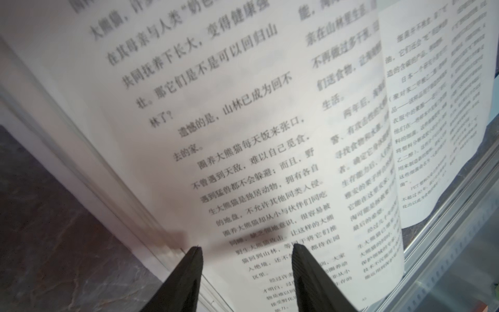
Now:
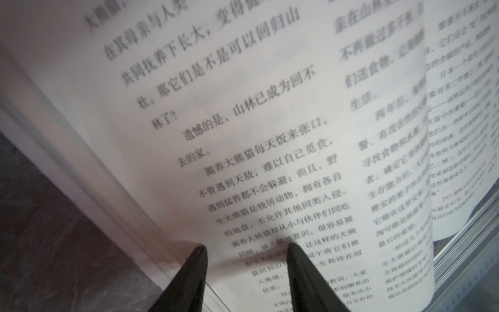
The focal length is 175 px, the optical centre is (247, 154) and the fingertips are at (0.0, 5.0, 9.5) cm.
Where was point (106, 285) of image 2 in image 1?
[105, 276]
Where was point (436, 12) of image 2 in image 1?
[393, 29]
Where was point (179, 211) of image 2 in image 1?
[175, 203]
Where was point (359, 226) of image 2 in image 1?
[336, 212]
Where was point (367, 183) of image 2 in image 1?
[340, 173]
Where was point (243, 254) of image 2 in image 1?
[233, 243]
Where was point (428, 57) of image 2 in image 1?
[390, 65]
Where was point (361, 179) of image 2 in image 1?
[334, 169]
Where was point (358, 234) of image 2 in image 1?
[335, 220]
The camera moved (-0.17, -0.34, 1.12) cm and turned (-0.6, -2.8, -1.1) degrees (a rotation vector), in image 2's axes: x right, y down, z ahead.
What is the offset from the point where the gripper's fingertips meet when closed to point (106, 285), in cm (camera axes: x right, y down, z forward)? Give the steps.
Match in image 1: (105, 276)
Lens distortion: small
Without the rotation = (105, 276) rotated by (0.6, 2.8, 1.1) degrees = (117, 266)
Parallax in y = 266 − 285 = -19 px
Pixels from centre = 266 − 154 = 112 px
Depth = (focal length × move down − pixels from centre × move ahead) / parallax = (175 × (-0.34) − 112 × 1.12) / (-19) = (-59.5 − 125.44) / (-19) = -184.94 / (-19) = 9.7 cm
Right of the camera ≈ -7.9 cm
Down from the camera ≈ 6.8 cm
From the fingertips = (right, down, depth) − fingertips = (-7.9, 6.8, 9.7) − (0.0, 5.0, 9.5) = (-7.9, 1.8, 0.2) cm
If I closed now, would that point be between the fingertips? no
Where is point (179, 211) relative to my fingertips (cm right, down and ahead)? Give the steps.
Match in image 1: (175, 203)
Lens distortion: small
Without the rotation = (175, 203) rotated by (0.6, 2.8, 1.1) degrees = (184, 199)
Parallax in y = 199 − 211 = -12 px
Pixels from centre = 199 − 154 = 45 px
Depth = (focal length × move down − pixels from centre × move ahead) / parallax = (175 × (-0.34) − 45 × 1.12) / (-12) = (-59.5 − 50.4) / (-12) = -109.9 / (-12) = 9.2 cm
Right of the camera ≈ -3.6 cm
Down from the camera ≈ 2.8 cm
From the fingertips = (right, down, depth) − fingertips = (-3.6, 2.8, 9.2) − (0.0, 5.0, 9.5) = (-3.6, -2.2, -0.3) cm
If I closed now, would that point be between the fingertips? no
